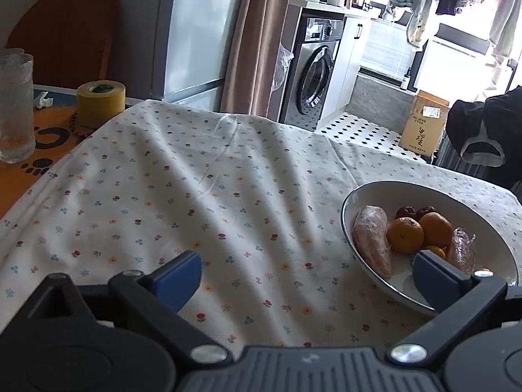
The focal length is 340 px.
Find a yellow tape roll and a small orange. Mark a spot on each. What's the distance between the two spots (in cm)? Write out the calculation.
Yellow tape roll: at (100, 99), depth ~ 41.8 cm
Small orange: at (406, 234), depth ~ 33.0 cm
Difference in the image plane ~ 43.1 cm
Depth difference = 41.8 - 33.0 = 8.8 cm
Total distance = sqrt(difference in the image plane**2 + depth difference**2) = sqrt(43.1**2 + 8.8**2) = 44.0 cm
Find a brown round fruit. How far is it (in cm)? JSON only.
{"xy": [439, 232], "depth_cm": 34.2}
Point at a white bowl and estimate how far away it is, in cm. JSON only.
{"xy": [492, 254], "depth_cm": 34.2}
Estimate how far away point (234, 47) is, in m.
1.164
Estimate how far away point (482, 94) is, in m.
1.929
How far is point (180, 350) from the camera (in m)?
0.059
